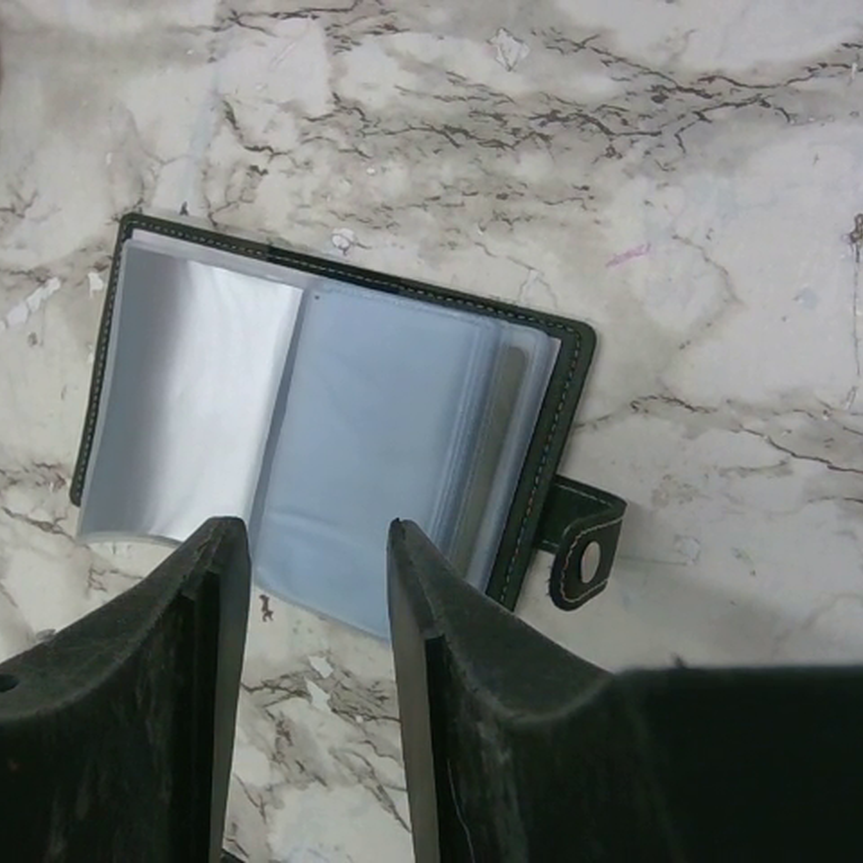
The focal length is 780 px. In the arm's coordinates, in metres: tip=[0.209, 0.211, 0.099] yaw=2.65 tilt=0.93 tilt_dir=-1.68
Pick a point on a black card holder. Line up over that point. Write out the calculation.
Black card holder: at (563, 513)
Spot straight below the gripper: (442, 497)
Offset right in the picture ≈ 0.030 m
Offset up in the picture ≈ -0.005 m
Picture right, in the arm's axes = (cos(yaw), sin(yaw)) = (cos(2.65), sin(2.65)) = (-0.882, 0.472)
Picture up, in the arm's axes = (-sin(yaw), cos(yaw)) = (-0.472, -0.882)
Move = offset right · picture right + offset up · picture up = 0.030 · (-0.882, 0.472) + (-0.005) · (-0.472, -0.882) = (-0.024, 0.019) m
New position = tip + move = (0.209, 0.211) + (-0.024, 0.019) = (0.185, 0.230) m
Distance to move = √((-0.024)² + 0.019²) = 0.031 m
Lined up to begin with (within 0.02 m)? 0.031 ≥ 0.02, so no
